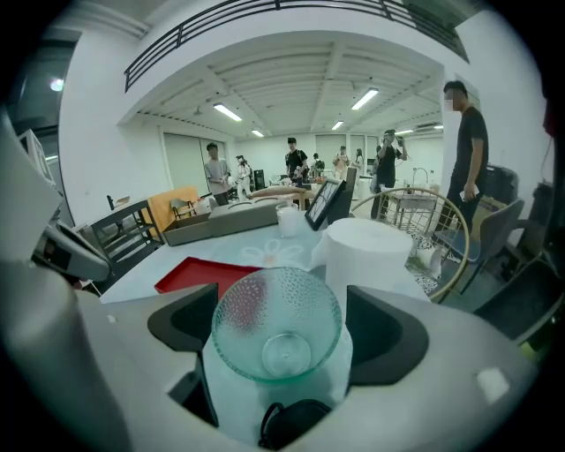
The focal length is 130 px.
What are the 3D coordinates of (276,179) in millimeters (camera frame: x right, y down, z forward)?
(-208, -1792, 5269)

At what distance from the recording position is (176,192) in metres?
2.886

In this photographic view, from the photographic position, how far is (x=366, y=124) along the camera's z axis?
343.6 cm

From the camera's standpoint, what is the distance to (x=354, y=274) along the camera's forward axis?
11.5 centimetres

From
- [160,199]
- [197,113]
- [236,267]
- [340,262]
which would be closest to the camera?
[340,262]

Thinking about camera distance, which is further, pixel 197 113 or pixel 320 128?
pixel 320 128

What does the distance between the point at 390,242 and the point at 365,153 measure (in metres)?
5.965

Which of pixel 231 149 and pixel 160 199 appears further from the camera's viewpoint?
pixel 231 149

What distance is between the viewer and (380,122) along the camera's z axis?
301.8 cm

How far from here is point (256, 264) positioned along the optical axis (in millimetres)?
256

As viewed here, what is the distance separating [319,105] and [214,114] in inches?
108.40

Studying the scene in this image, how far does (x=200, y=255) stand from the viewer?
29.4cm

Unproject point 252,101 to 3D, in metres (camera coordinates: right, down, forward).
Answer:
(-0.710, -2.927, 2.487)

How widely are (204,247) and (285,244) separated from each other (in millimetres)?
219

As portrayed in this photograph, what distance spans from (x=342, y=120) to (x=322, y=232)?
198.97 inches

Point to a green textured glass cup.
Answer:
(276,322)

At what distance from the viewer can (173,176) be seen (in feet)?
9.771

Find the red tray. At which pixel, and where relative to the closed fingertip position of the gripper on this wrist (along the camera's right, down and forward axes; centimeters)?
(198, 271), offset (-16.2, 4.3, 13.0)

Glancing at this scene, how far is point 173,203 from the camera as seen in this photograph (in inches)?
108.42
